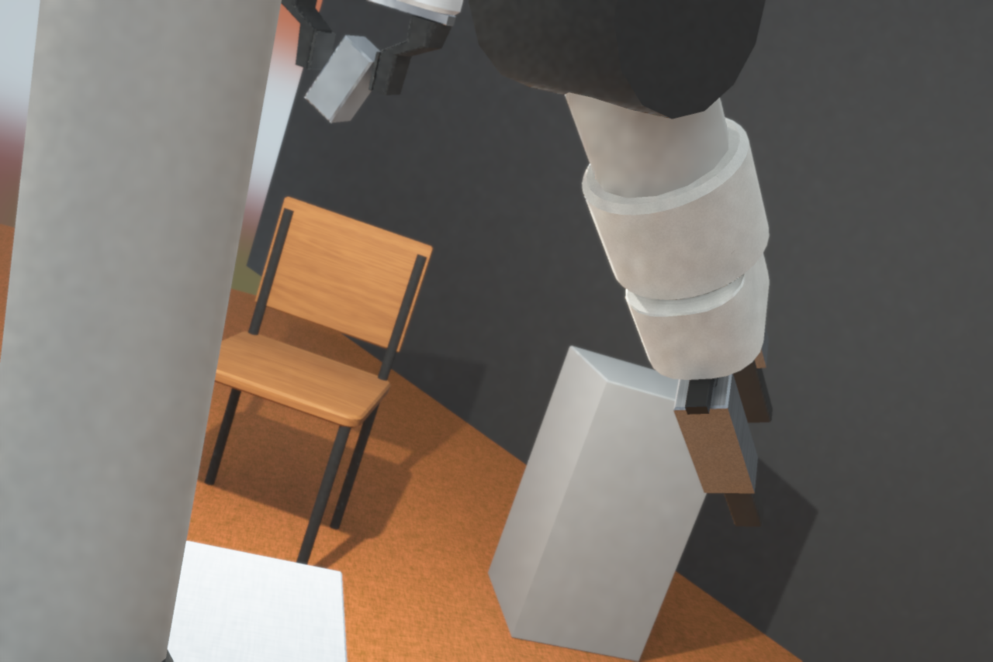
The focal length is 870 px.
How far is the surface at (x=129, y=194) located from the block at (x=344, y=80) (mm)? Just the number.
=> 352
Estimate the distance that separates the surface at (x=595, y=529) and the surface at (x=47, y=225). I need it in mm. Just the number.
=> 2080
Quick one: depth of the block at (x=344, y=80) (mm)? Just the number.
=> 544
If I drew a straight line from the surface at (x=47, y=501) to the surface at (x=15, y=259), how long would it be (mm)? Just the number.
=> 65
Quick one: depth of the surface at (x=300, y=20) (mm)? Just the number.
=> 545
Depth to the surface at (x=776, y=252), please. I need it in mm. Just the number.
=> 2892
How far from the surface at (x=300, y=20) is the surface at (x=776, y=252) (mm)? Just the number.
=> 2572
